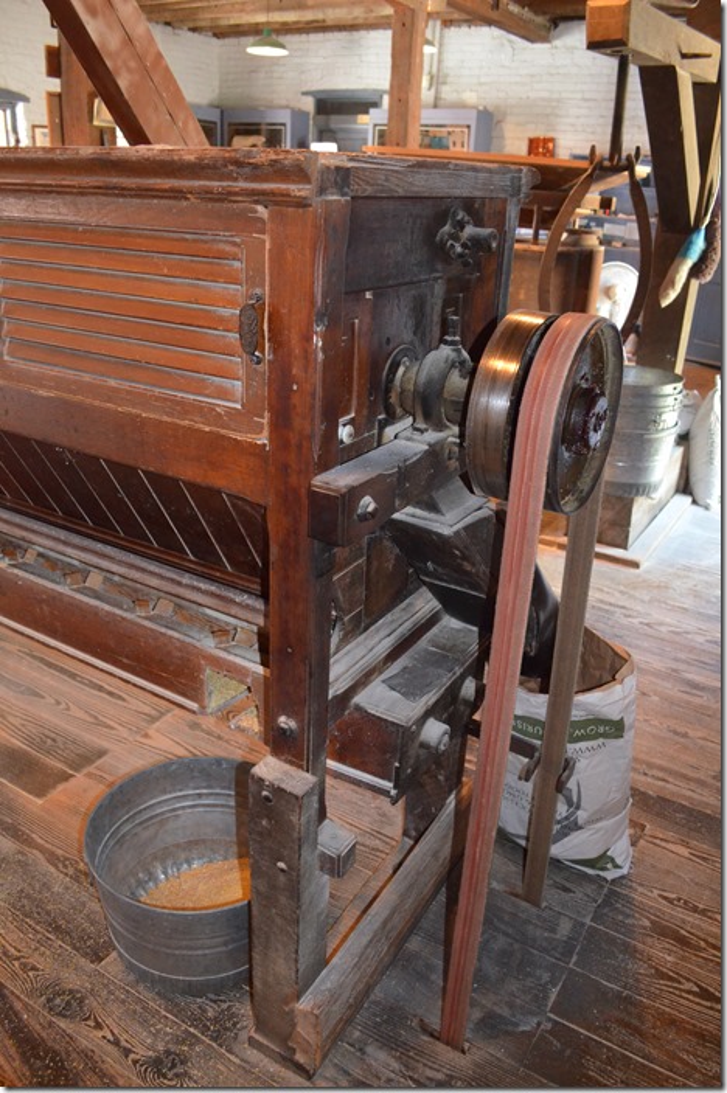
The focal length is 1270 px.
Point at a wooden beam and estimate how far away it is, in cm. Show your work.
Pixel: (676, 197)
Edge pixels: (667, 368), (682, 73)
Span in pixels = sqrt((682 - 667)^2 + (368 - 73)^2) = 295 px
Actual span ≈ 100.8 cm
Depth = focal length * actual span / span in pixels = 1270 * 100.8 / 295 = 434.0 cm
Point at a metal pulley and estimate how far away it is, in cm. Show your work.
Pixel: (500, 401)
Edge pixels: (386, 382), (615, 416)
Span in pixels = sqrt((615 - 386)^2 + (416 - 382)^2) = 232 px
Actual span ≈ 34.7 cm
Depth = focal length * actual span / span in pixels = 1270 * 34.7 / 232 = 190.0 cm
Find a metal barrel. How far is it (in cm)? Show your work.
Pixel: (156, 854)
Edge pixels: (168, 764), (177, 991)
Span in pixels = sqrt((177 - 168)^2 + (991 - 764)^2) = 227 px
Actual span ≈ 43.2 cm
Depth = focal length * actual span / span in pixels = 1270 * 43.2 / 227 = 241.7 cm
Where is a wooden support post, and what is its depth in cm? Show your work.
Pixel: (295, 472)
Edge pixels: (300, 766), (319, 202)
Span in pixels = sqrt((319 - 300)^2 + (766 - 202)^2) = 564 px
Actual span ≈ 79.7 cm
Depth = focal length * actual span / span in pixels = 1270 * 79.7 / 564 = 179.5 cm
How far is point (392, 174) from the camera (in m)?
1.779
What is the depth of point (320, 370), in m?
1.745
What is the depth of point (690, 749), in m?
3.075
